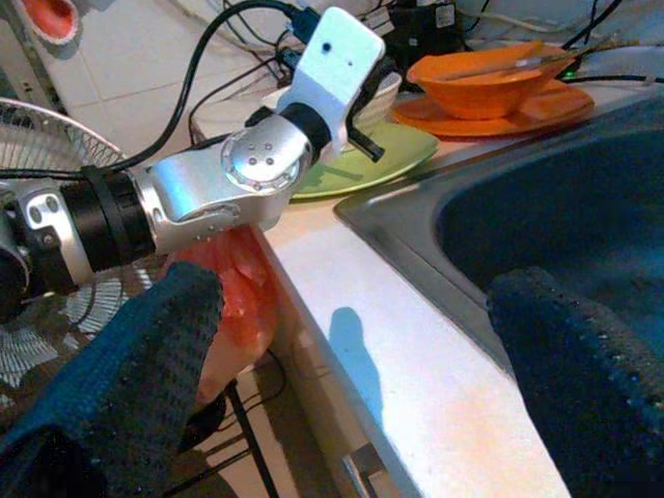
Prompt: Please compute the straight-line distance between the surface at (x=530, y=97) and the surface at (x=465, y=45).
Response: The distance of the surface at (x=530, y=97) from the surface at (x=465, y=45) is about 37.9 centimetres.

Prompt: Give me the range from the camera to the surface at (x=583, y=263).
Response: The distance between the camera and the surface at (x=583, y=263) comes out to 46.8 centimetres.

Prompt: The surface at (x=284, y=263): less than 10 centimetres from camera? Yes or no?
Response: no

Prompt: the surface at (x=375, y=200) further than 80 centimetres from cam
Yes or no?
Response: no

Prompt: Is the surface at (x=544, y=394) farther from the camera than the surface at (x=465, y=45)? Yes or no?
Response: no

Prompt: What's the z-distance of the surface at (x=530, y=97) from the camera?
Response: In camera coordinates, the surface at (x=530, y=97) has a depth of 47.8 centimetres.

